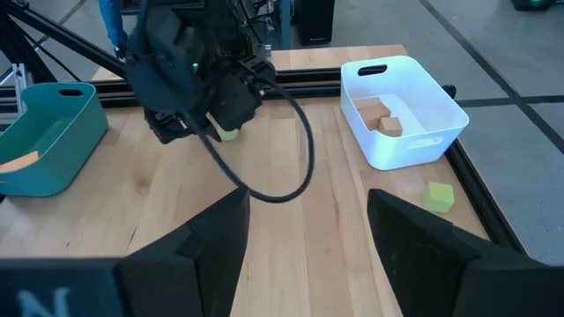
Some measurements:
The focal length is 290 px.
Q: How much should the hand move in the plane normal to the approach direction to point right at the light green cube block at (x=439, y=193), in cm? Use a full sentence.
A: The in-plane displacement from the gripper axis to the light green cube block at (x=439, y=193) amounts to 20.6 centimetres right and 12.7 centimetres down.
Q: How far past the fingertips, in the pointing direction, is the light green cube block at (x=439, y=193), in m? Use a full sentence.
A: Along where the gripper points, the separation between its tips and the light green cube block at (x=439, y=193) is 0.251 metres.
